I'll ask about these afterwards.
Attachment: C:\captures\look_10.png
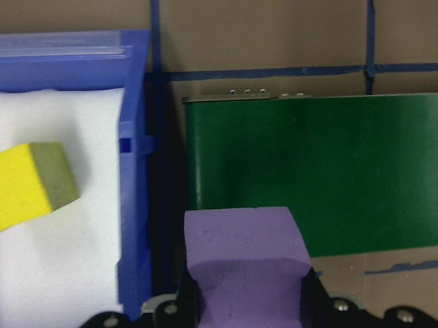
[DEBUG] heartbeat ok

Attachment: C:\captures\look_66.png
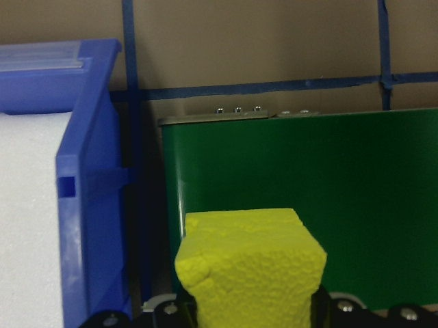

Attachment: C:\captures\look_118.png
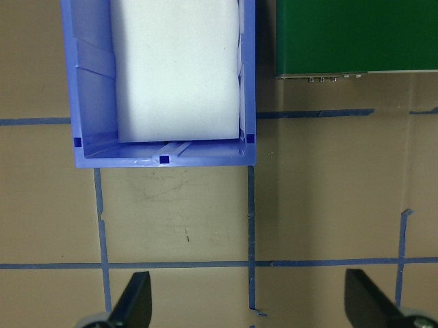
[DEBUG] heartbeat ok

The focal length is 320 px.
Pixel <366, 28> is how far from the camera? About 15.1 inches
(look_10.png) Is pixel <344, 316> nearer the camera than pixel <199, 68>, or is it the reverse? Pixel <344, 316>
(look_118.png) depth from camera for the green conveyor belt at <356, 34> About 15.1 inches
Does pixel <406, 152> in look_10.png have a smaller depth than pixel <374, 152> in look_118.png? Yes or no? Yes
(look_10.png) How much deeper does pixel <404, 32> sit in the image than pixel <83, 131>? About 1.8 inches
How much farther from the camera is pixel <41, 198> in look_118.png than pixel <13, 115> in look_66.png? 9.0 inches
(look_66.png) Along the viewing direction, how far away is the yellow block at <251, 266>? About 4.8 inches
